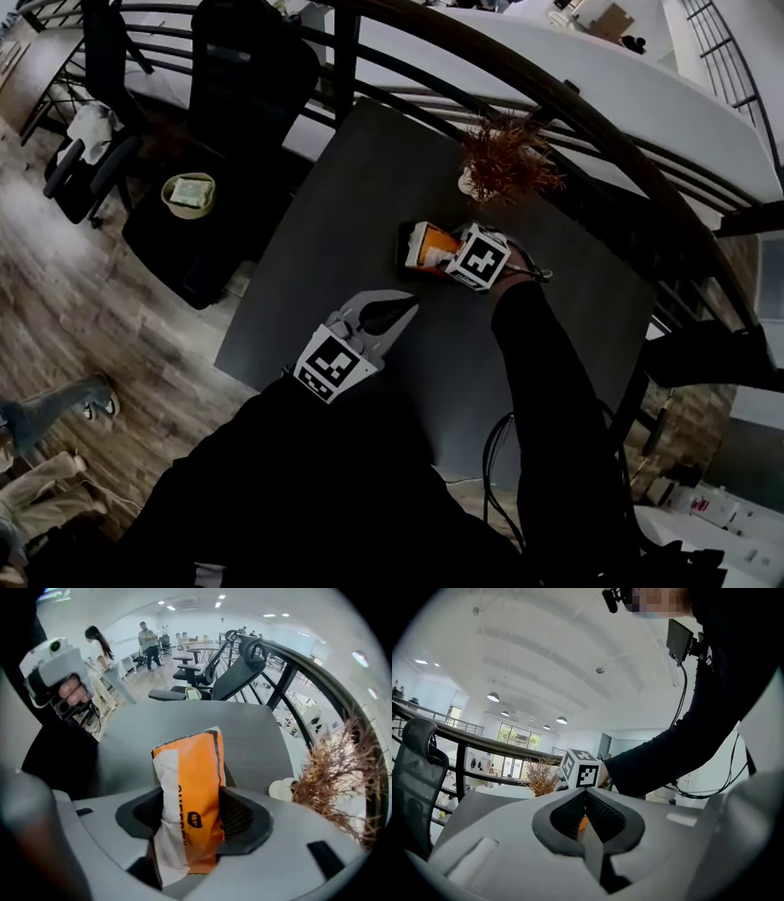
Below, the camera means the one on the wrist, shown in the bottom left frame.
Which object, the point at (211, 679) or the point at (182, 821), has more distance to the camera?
point at (211, 679)

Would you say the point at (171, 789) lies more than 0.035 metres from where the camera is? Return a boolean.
True

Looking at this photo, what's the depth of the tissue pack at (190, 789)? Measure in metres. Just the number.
0.074

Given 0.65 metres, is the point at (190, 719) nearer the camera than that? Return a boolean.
True

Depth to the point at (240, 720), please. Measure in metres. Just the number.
0.314

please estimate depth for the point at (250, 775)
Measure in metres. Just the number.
0.226

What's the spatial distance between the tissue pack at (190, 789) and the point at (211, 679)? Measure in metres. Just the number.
1.449

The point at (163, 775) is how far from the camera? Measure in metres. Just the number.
0.076

